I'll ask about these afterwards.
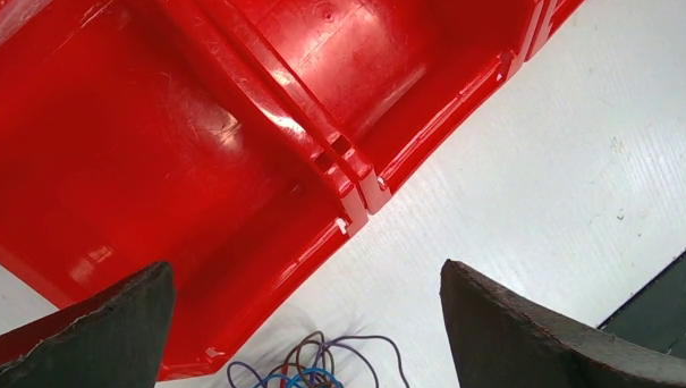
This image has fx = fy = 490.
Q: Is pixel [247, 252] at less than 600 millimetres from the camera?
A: yep
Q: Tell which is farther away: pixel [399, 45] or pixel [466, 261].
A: pixel [466, 261]
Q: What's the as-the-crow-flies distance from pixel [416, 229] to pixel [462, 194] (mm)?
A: around 38 millimetres
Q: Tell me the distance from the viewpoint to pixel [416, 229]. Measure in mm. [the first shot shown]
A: around 317 millimetres
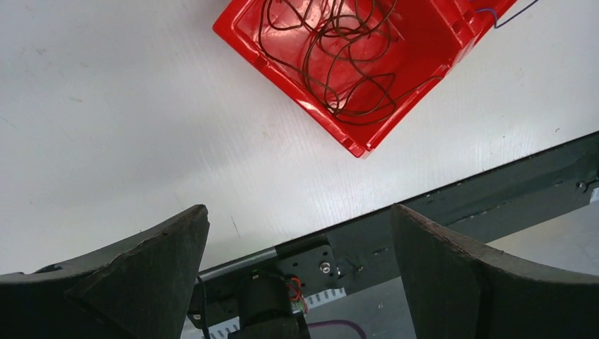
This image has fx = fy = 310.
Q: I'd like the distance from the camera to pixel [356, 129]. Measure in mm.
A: around 277 millimetres
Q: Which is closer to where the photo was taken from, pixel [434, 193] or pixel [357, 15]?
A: pixel [357, 15]
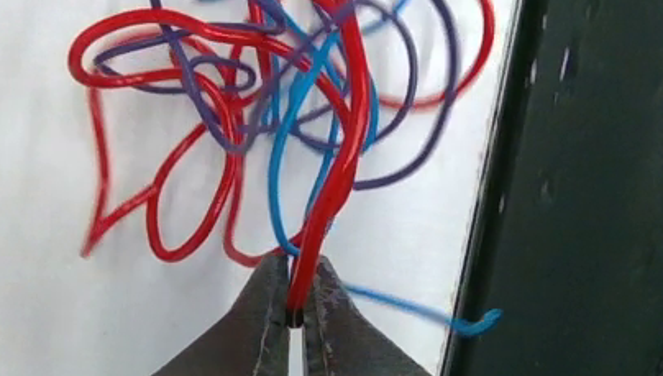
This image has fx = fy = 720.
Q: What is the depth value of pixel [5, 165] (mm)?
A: around 198 millimetres
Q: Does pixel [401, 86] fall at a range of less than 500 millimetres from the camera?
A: yep
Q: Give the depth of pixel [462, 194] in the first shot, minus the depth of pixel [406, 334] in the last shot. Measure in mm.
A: 104 millimetres
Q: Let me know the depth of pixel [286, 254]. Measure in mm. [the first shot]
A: around 252 millimetres
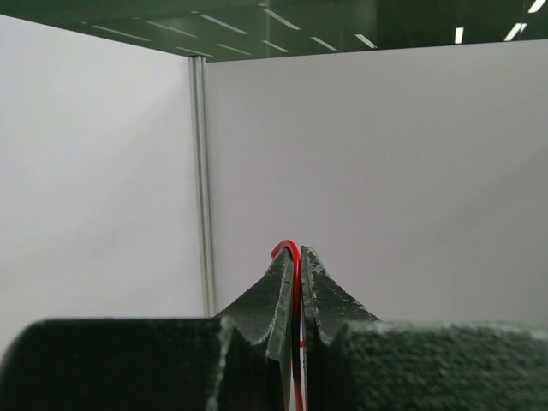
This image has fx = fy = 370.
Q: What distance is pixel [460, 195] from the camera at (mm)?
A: around 763 millimetres
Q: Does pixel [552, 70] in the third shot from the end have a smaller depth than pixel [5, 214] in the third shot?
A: nope
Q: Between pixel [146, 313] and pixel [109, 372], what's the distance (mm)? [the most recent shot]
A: around 948 millimetres
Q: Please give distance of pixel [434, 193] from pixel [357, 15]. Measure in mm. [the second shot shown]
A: around 244 millimetres
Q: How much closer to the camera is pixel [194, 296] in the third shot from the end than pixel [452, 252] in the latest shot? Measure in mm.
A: 418 millimetres
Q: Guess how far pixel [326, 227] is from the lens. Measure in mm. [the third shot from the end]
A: around 390 millimetres
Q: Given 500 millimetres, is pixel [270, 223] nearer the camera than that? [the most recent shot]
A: nope
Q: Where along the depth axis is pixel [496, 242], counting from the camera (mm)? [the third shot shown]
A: around 215 millimetres
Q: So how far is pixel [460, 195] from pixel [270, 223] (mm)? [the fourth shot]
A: around 468 millimetres
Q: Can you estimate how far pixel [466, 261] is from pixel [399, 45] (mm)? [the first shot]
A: around 147 millimetres
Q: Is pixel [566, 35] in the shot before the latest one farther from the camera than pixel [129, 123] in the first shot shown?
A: nope
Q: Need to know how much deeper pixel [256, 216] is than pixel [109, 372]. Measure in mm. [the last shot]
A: around 967 millimetres
